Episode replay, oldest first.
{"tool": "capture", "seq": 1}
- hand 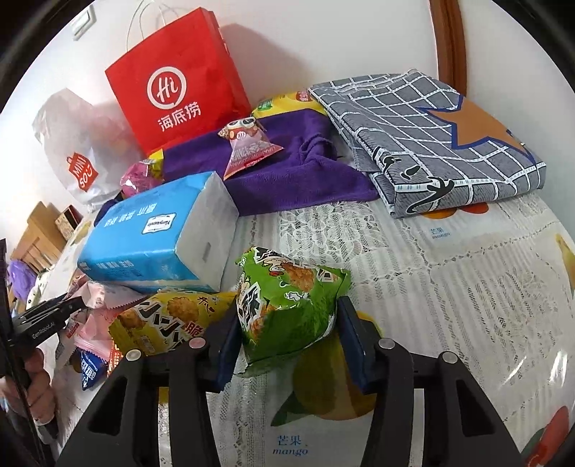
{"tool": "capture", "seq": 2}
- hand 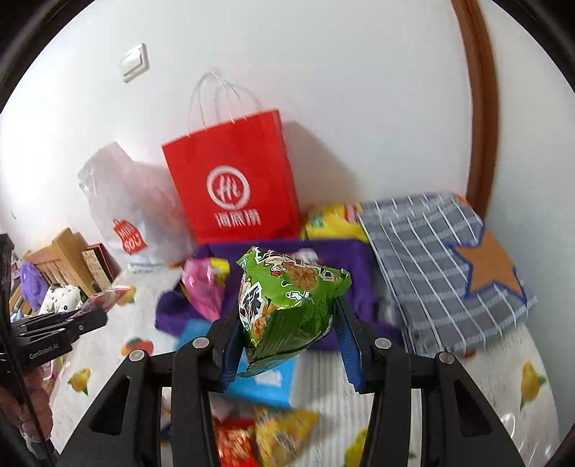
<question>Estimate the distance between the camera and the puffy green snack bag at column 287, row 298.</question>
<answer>approximately 8.2cm</answer>
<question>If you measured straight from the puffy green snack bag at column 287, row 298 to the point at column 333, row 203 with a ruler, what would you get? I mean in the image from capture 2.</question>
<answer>approximately 45.4cm</answer>
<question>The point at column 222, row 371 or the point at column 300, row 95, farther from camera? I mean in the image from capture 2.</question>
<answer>the point at column 300, row 95</answer>
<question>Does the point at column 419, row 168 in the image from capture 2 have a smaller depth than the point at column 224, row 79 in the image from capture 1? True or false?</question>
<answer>false</answer>
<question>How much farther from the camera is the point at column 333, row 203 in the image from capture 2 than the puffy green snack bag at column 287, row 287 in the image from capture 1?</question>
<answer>42.1cm</answer>
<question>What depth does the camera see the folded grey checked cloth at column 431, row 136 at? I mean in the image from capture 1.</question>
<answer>approximately 20.2cm</answer>
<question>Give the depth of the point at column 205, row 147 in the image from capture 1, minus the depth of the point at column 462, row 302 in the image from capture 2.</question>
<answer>10.1cm</answer>
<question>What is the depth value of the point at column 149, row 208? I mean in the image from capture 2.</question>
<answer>approximately 39.6cm</answer>
